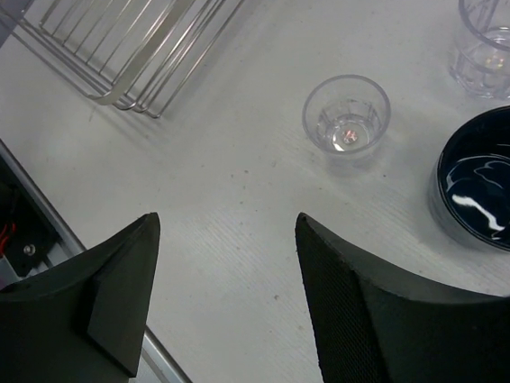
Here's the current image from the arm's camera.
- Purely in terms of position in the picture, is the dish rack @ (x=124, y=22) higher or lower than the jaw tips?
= higher
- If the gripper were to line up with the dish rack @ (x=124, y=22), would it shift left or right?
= left
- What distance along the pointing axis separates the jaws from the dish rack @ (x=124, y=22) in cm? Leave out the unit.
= 37.4
